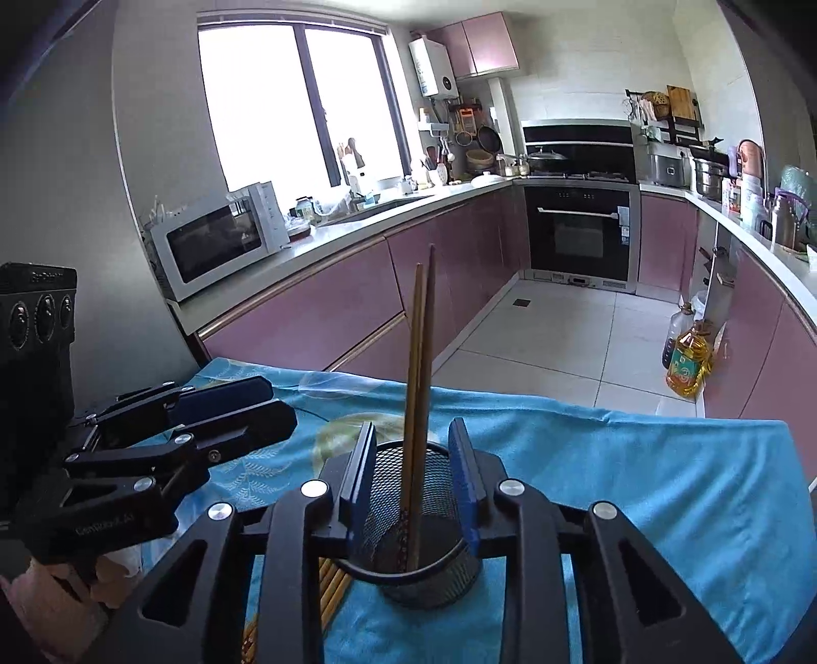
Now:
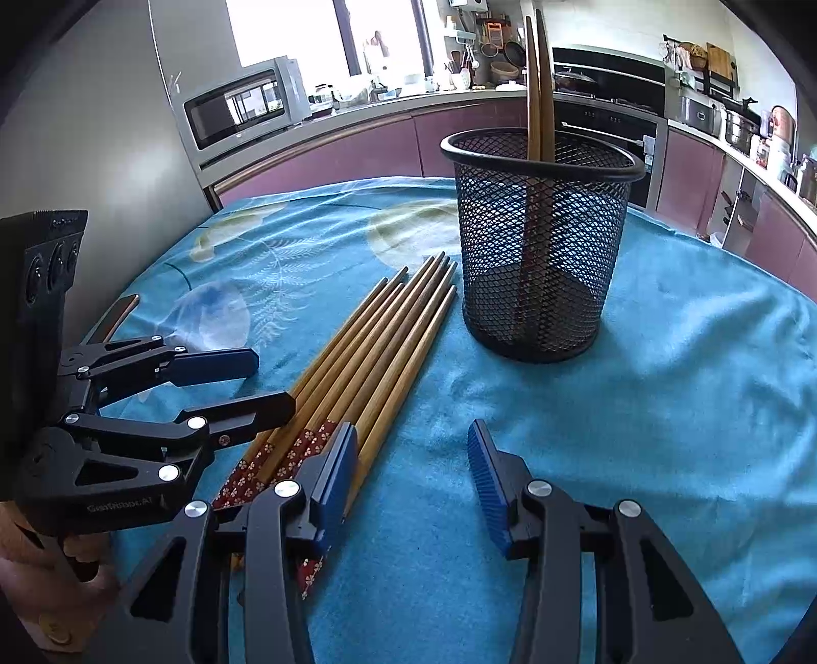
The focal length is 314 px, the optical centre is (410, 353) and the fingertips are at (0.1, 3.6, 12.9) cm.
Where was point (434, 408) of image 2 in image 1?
[344, 633]
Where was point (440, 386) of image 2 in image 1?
[348, 621]
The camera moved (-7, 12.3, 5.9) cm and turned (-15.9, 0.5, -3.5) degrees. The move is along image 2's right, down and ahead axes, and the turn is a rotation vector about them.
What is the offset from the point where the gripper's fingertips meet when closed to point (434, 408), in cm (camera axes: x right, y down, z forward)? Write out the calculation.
Match in image 1: (344, 633)
Lens distortion: too large to triangulate
Depth by eye ≈ 14.2 cm
Right of the camera = (x - centre x) * depth / focal length = (434 - 410) * 14.2 / 314 = 1.1 cm
Down from the camera = (y - centre y) * depth / focal length = (408 - 353) * 14.2 / 314 = 2.5 cm
Offset = (right, down, depth) - fingertips = (1.1, 2.5, 14.2) - (0.1, 3.6, 12.9) = (1.0, -1.1, 1.3) cm
Between the fingers? no
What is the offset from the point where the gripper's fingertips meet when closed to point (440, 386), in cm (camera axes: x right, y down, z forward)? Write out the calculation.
Match in image 1: (348, 621)
Lens distortion: too large to triangulate
Depth by eye ≈ 15.0 cm
Right of the camera = (x - centre x) * depth / focal length = (440 - 410) * 15.0 / 314 = 1.4 cm
Down from the camera = (y - centre y) * depth / focal length = (386 - 353) * 15.0 / 314 = 1.6 cm
Offset = (right, down, depth) - fingertips = (1.4, 1.6, 15.0) - (0.1, 3.6, 12.9) = (1.3, -2.0, 2.1) cm
Between the fingers? no
